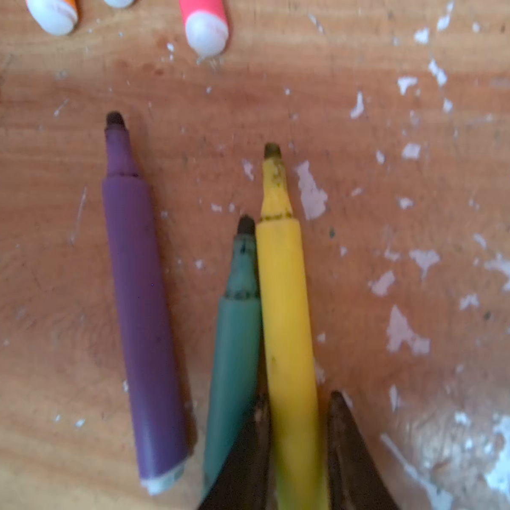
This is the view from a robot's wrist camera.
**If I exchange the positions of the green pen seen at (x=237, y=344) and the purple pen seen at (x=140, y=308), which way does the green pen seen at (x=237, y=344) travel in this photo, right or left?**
left

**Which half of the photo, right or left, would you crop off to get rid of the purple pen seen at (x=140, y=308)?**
left

